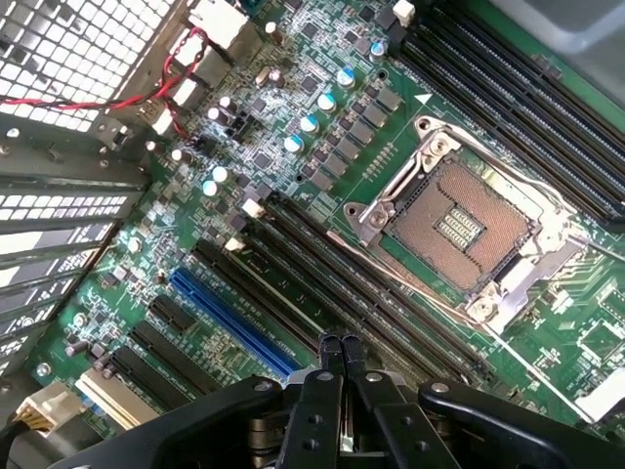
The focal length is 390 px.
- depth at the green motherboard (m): 0.193
